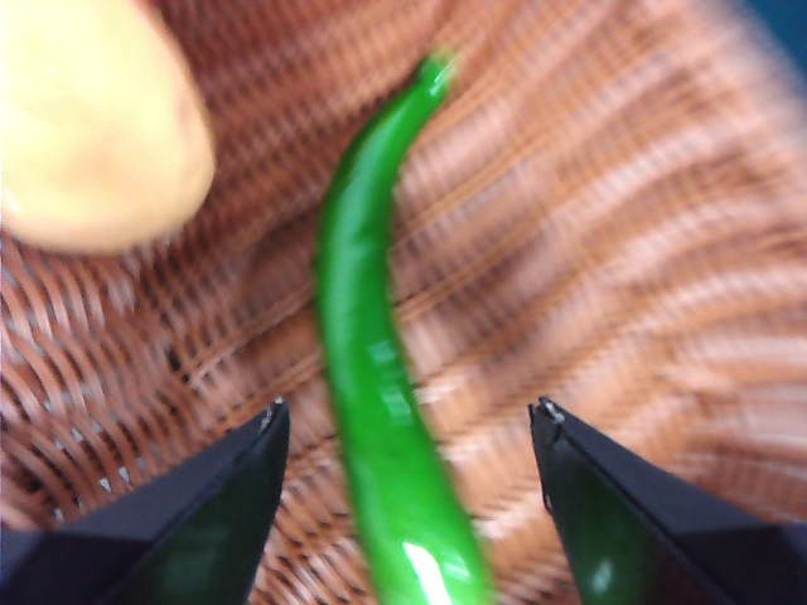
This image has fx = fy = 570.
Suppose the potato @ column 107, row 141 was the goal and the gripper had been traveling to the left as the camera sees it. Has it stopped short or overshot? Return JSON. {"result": "stopped short"}
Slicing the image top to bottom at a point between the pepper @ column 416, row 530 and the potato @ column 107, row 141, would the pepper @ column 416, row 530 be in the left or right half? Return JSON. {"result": "right"}
